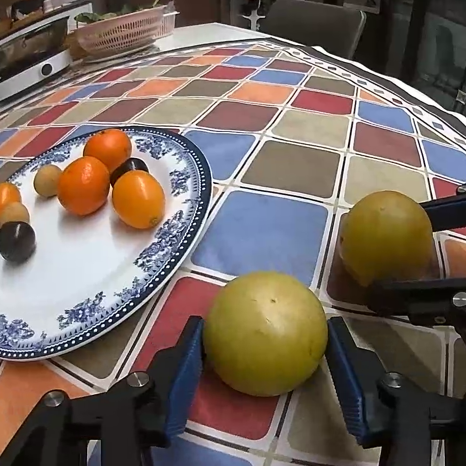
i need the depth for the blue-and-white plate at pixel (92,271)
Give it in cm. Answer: 14.9 centimetres from the camera.
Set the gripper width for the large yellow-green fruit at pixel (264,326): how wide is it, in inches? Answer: Looks like 1.7 inches.
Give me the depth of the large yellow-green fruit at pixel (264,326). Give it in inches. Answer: Somewhere near 3.6 inches.
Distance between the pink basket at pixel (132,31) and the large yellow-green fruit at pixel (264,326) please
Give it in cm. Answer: I'd say 69.9 centimetres.
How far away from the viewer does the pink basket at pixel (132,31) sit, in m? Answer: 0.480 metres or so.
